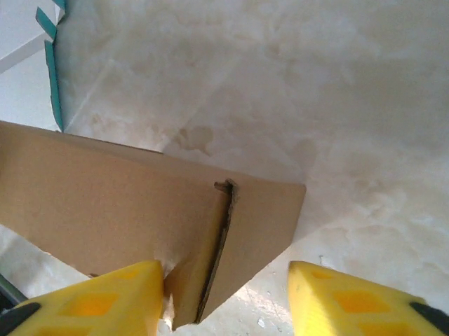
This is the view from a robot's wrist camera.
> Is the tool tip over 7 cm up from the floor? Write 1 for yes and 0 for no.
1
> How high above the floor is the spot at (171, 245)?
around 15.3 cm
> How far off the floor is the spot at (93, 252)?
around 15.2 cm
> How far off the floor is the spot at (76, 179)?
around 15.1 cm
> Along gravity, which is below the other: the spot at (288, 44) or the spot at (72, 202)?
the spot at (288, 44)
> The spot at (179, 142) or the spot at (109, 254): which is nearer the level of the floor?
the spot at (179, 142)
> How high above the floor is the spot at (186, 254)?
around 15.4 cm
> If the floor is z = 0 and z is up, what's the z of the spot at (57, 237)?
around 15.2 cm
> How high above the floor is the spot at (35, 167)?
around 15.0 cm
